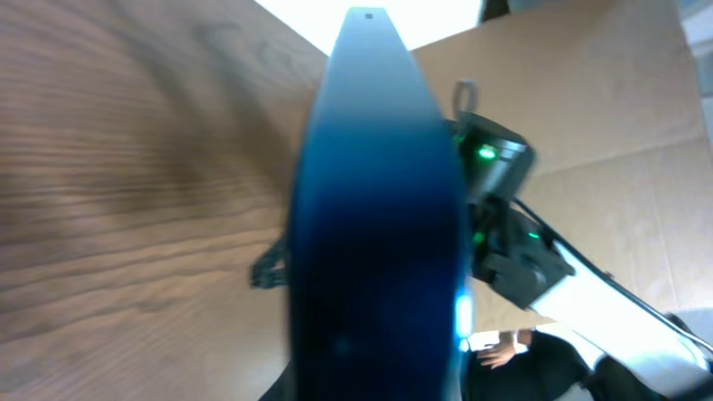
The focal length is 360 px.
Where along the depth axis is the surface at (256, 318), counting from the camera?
36.6cm, roughly.

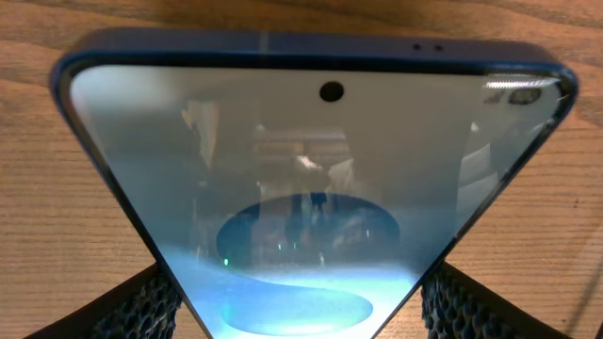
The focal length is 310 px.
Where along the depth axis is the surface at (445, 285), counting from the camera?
8.3cm, roughly.

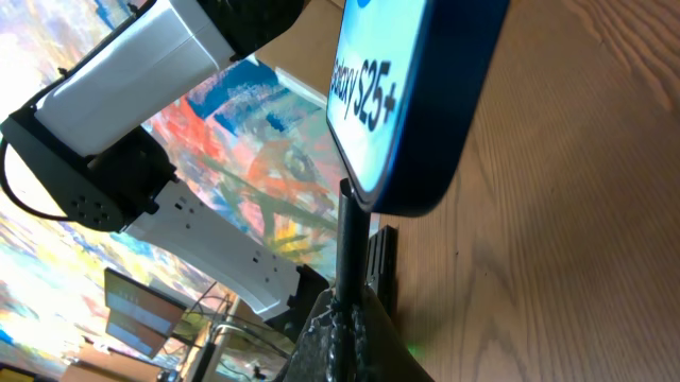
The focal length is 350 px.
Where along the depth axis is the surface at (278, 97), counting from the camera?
92.2cm, roughly.

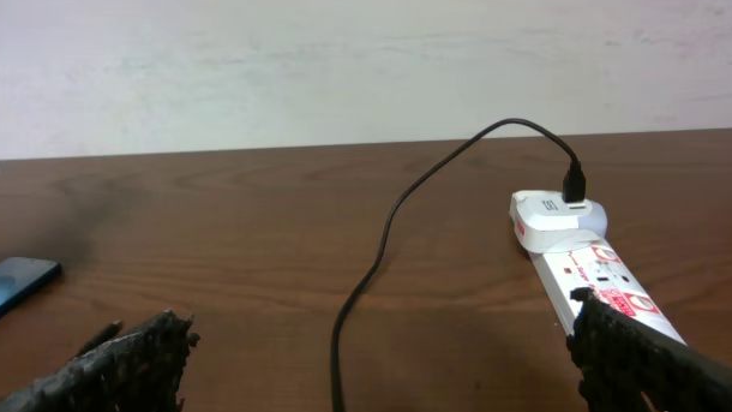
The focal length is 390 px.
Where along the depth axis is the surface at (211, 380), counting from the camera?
28.0cm, roughly.

